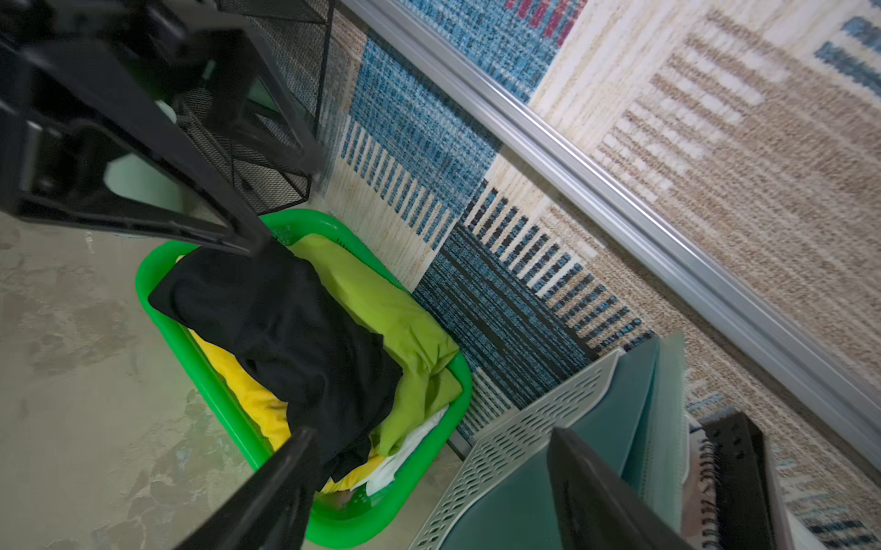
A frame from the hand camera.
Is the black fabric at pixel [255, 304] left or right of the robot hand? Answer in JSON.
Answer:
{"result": "left"}
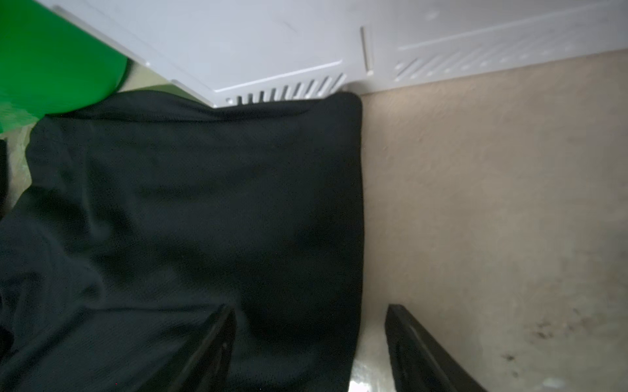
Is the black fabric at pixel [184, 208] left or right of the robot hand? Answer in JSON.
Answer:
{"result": "left"}
